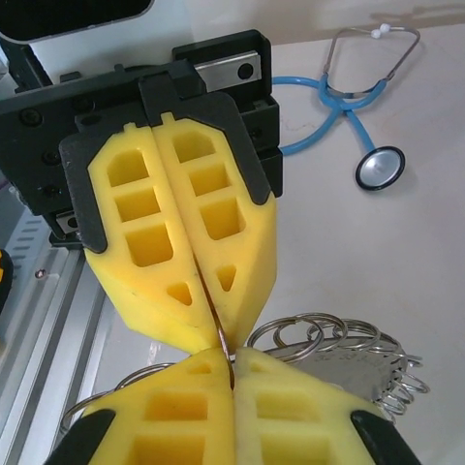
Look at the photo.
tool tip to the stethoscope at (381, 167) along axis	0.263 m
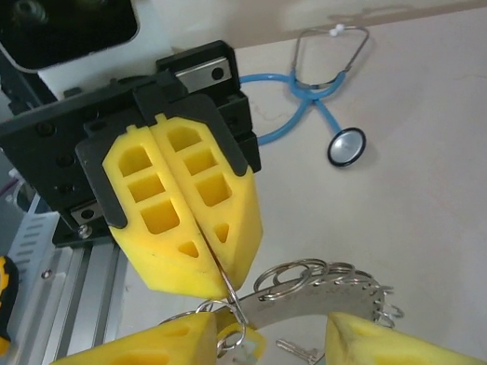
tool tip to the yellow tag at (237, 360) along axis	0.023 m
